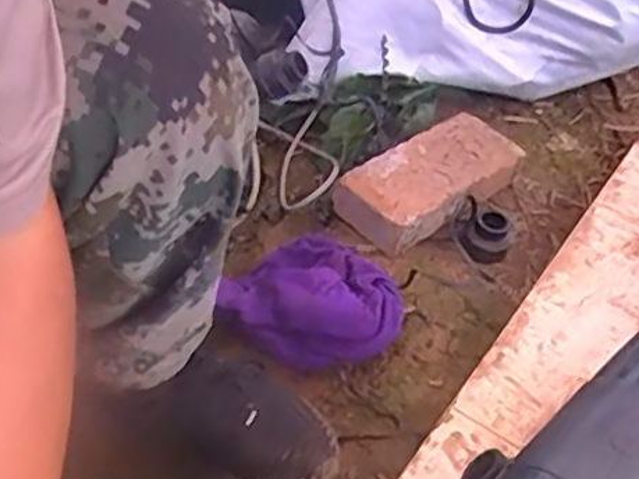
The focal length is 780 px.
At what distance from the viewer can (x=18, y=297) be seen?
336mm

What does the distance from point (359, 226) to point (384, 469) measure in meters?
0.295

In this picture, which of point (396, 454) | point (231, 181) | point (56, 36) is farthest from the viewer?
point (396, 454)

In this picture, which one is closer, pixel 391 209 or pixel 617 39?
pixel 391 209

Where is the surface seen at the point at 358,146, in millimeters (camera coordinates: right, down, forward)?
(50, -118, 998)

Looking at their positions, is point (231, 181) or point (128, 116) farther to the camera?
point (231, 181)

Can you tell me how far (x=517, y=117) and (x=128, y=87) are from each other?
86.0 centimetres

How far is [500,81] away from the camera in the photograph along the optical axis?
1.024m

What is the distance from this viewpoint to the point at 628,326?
836 millimetres

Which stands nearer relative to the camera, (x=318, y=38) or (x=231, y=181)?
(x=231, y=181)

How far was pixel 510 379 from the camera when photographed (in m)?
0.785

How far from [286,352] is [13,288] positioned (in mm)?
499

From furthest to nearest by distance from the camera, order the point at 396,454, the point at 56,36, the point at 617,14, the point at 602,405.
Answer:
the point at 617,14
the point at 396,454
the point at 602,405
the point at 56,36

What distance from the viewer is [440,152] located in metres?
0.968

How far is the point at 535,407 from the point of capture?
763mm

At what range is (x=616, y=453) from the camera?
45.8 cm

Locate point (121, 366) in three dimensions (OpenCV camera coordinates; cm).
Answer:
(-15.9, 10.2, 62.5)

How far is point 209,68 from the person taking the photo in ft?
1.226

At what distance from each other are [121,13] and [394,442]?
0.531 m

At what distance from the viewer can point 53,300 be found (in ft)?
1.145

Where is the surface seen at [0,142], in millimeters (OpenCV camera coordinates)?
(-124, -37, 302)

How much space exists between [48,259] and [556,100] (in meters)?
0.957

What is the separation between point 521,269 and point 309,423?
36.7 centimetres
